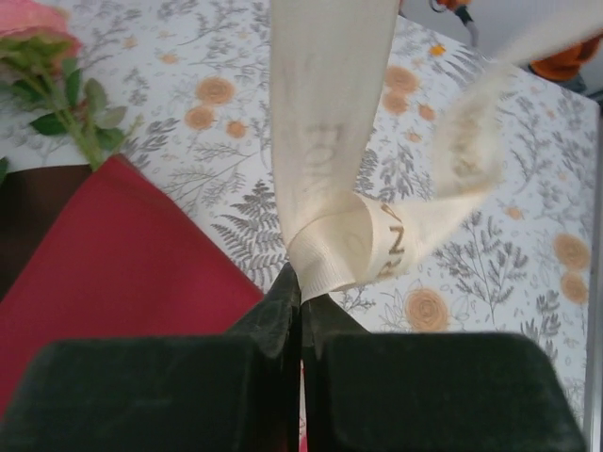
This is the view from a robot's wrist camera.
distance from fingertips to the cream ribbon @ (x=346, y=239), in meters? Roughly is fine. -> about 0.04 m
